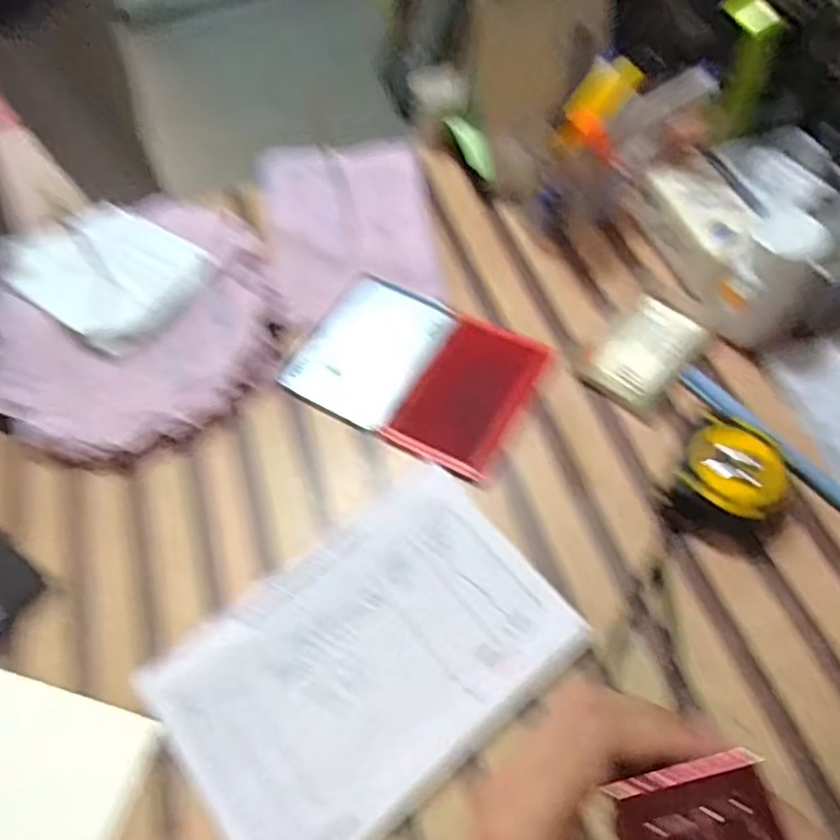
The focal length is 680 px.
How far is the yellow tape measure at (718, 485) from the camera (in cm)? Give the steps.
Opposite edges: (661, 492), (792, 491)
Actual size ≈ 8.0 cm
Size in pixels = √((792 − 661)² + (492 − 491)²) = 131 px
Depth = focal length × actual size / size in pixels = 680 × 8.0 / 131 = 41.5 cm
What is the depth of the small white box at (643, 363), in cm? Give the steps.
Opposite edges: (677, 310), (604, 396)
Actual size ≈ 8.1 cm
Size in pixels = √((677 − 604)² + (396 − 310)²) = 113 px
Depth = focal length × actual size / size in pixels = 680 × 8.1 / 113 = 48.7 cm
